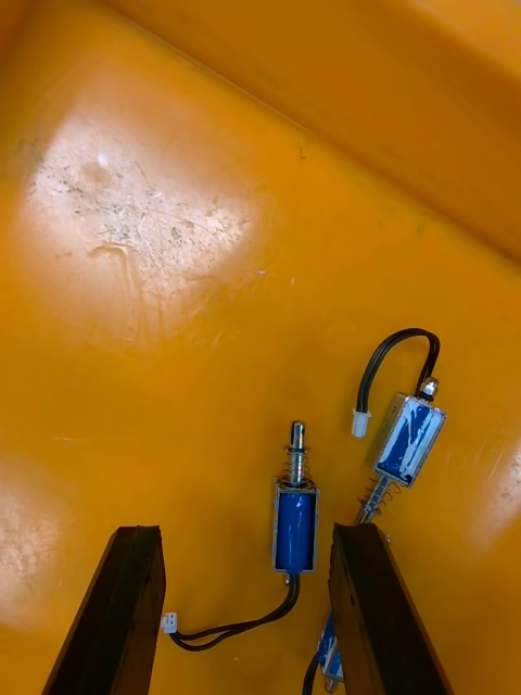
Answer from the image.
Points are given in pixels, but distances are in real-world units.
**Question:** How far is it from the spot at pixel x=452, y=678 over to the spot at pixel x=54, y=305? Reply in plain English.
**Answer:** The distance is about 0.211 metres.

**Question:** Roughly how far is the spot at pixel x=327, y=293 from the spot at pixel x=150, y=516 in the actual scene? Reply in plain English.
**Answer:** Around 0.107 metres.

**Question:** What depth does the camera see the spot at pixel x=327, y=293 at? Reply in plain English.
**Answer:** It's roughly 0.161 metres from the lens.

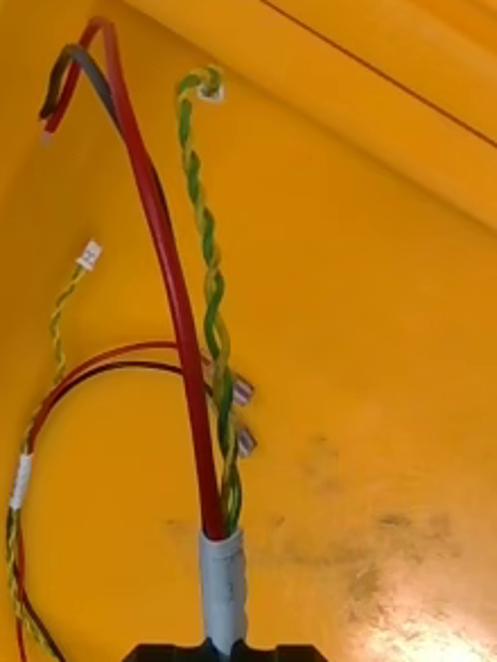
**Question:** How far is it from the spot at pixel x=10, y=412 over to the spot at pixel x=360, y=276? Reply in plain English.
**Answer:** The distance is about 0.128 metres.

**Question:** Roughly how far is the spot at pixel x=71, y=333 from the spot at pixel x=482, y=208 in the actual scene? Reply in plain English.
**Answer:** Around 0.149 metres.

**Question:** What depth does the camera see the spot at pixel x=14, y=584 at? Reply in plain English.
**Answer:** It's roughly 0.334 metres from the lens.

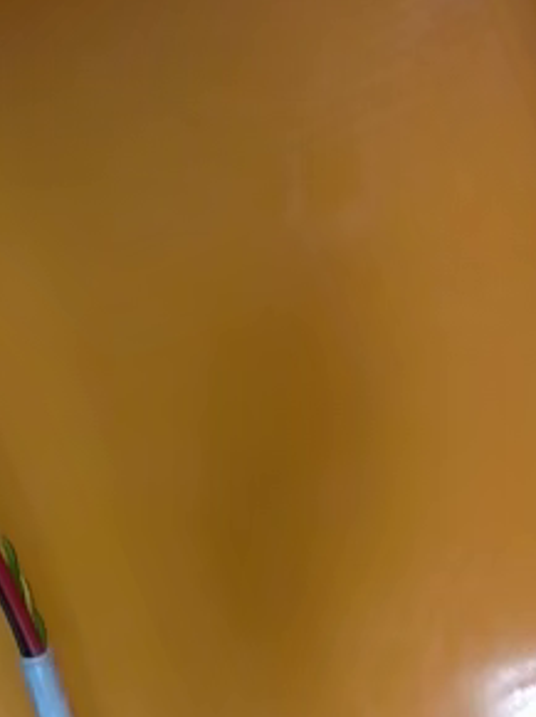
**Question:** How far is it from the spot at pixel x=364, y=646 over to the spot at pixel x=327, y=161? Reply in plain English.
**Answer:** The distance is about 0.064 metres.

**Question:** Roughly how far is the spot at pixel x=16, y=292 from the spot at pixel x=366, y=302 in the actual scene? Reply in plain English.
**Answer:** Around 0.045 metres.

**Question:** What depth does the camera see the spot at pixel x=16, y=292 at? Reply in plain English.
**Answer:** It's roughly 0.127 metres from the lens.

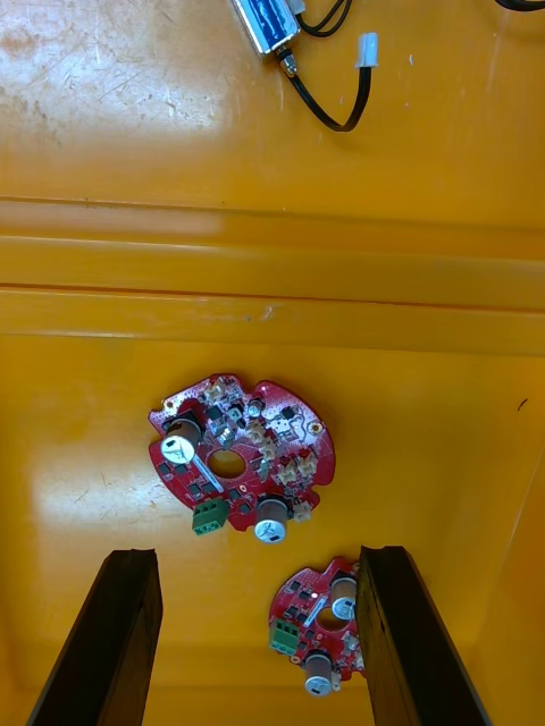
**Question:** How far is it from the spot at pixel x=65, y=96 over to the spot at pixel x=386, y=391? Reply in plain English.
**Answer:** The distance is about 0.189 metres.

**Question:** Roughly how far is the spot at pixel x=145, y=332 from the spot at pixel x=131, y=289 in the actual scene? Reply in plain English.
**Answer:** Around 0.014 metres.

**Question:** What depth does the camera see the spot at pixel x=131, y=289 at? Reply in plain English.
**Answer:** It's roughly 0.135 metres from the lens.

